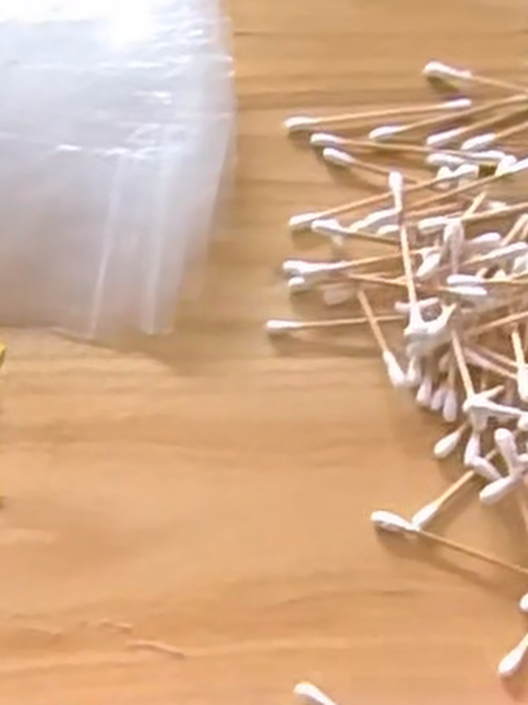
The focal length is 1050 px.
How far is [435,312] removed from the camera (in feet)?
1.23

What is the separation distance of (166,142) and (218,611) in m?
0.17

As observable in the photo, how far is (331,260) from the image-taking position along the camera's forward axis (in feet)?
1.30

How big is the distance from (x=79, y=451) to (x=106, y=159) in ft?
0.35

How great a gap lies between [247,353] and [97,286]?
59 mm

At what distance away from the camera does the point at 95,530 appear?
1.117 ft

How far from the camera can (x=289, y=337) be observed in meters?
0.38

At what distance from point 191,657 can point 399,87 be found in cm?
24.0

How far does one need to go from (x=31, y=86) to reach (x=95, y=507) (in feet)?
0.52

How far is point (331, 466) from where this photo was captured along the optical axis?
14.14 inches

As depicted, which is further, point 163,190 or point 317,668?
point 163,190

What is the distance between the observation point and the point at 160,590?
33.4 centimetres

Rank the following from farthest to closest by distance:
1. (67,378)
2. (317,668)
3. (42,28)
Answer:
(42,28) → (67,378) → (317,668)

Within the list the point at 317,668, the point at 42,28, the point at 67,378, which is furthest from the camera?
the point at 42,28

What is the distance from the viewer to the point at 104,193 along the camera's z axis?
37.8cm

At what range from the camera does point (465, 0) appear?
456 millimetres

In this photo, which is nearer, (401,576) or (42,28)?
(401,576)

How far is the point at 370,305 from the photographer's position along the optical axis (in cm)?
38.3

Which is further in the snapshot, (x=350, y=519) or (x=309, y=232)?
(x=309, y=232)

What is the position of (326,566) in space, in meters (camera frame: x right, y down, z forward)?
(0.020, 0.070, 0.342)

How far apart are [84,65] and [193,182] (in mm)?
64

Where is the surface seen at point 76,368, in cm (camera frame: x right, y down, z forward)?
(-6.6, 0.6, 36.9)

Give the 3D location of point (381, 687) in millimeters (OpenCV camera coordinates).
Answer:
(37, 104, 326)
